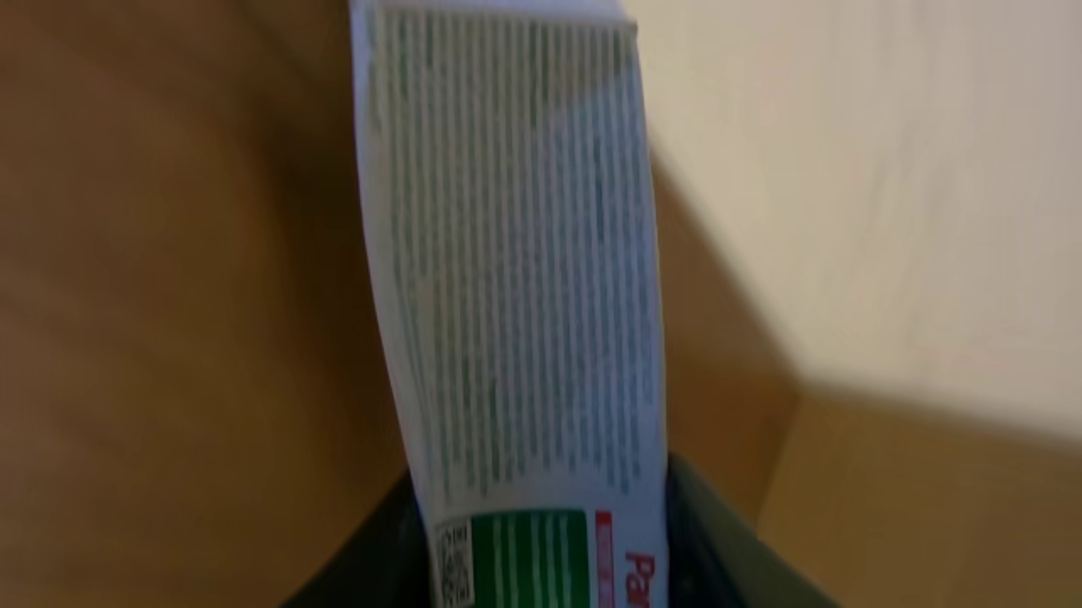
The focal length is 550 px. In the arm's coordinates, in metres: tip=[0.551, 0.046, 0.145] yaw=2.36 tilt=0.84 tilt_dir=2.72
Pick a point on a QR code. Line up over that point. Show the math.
QR code: at (457, 532)
Going straight down, the gripper lands at: (534, 503)
Error right in the image ≈ -0.020 m
Error up in the image ≈ 0.005 m, ignoring height (the point only appears below the landing spot because of the viewpoint)
Image right, in the arm's axes = (cos(yaw), sin(yaw)) = (cos(2.36), sin(2.36)) = (-0.710, 0.704)
Image up, in the arm's axes = (-sin(yaw), cos(yaw)) = (-0.704, -0.710)
Move = error right × image right + error up × image up = -0.020 × (-0.710, 0.704) + 0.005 × (-0.704, -0.710) = (0.011, -0.018) m
New position = tip + move = (0.551, 0.046) + (0.011, -0.018) = (0.562, 0.028) m
Distance to move = √(0.011² + (-0.018)²) = 0.021 m
Lined up to begin with (within 0.02 m)? 0.021 ≥ 0.02, so no
